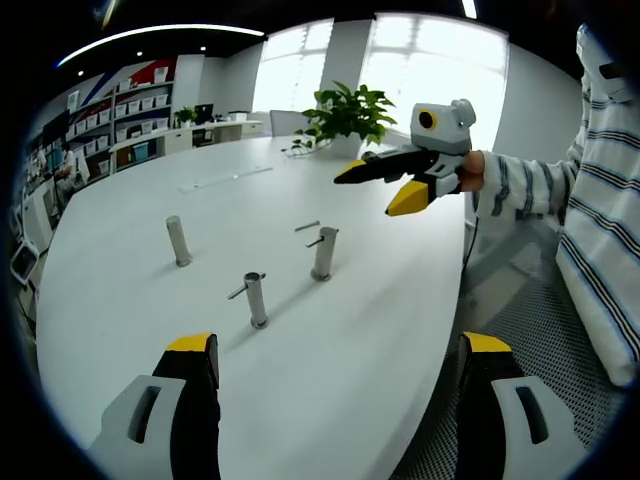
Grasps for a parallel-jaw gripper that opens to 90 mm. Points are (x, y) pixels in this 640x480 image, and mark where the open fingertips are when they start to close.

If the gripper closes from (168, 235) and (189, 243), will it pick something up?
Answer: Yes

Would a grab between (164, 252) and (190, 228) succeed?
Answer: Yes

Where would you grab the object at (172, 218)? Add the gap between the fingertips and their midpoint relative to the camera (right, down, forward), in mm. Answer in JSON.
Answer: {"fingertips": [[163, 244], [192, 234]], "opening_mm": 42, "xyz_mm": [-199, -6, 215]}

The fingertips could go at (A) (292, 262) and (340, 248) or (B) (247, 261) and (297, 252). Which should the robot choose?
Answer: A

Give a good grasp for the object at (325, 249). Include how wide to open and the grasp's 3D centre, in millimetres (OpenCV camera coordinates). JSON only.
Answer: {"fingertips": [[293, 257], [340, 250]], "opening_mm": 59, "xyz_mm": [-18, 11, 243]}

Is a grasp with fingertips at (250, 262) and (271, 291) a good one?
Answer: No

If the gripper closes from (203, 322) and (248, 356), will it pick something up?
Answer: No

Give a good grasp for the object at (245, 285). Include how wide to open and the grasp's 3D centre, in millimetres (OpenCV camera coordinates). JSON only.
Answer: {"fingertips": [[216, 312], [278, 296]], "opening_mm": 59, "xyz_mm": [-76, 53, 169]}

